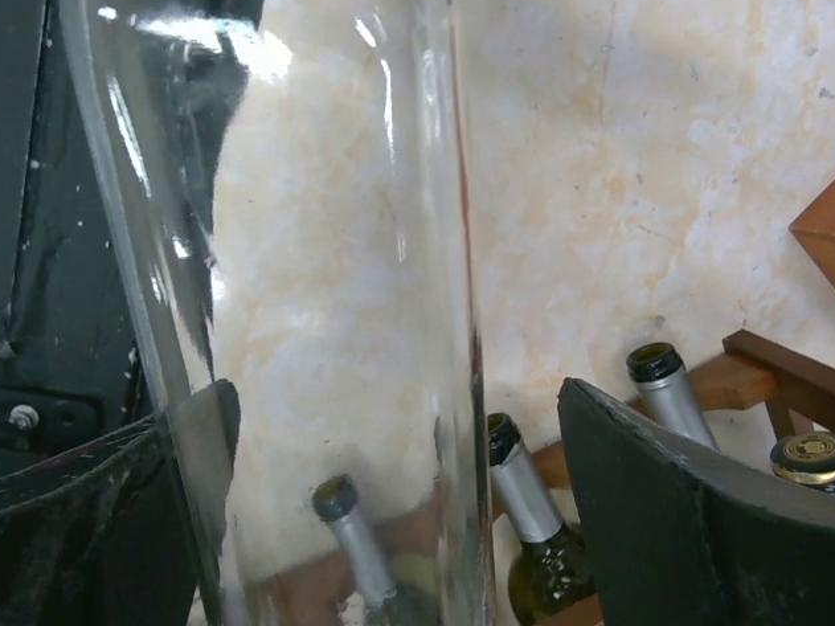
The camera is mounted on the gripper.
Q1. Along the gripper's forward direction, how far do the fingertips have left to the bottle seen at (548,573)? A rough figure will do. Reply in plain English.
A1. The approach-axis offset between the TCP and the bottle seen at (548,573) is 12 mm.

Q2. From the wrist camera, does the bottle seen at (548,573) show up left or right of the gripper? Reply in plain English.
A2. Relative to the gripper, the bottle seen at (548,573) is on the right.

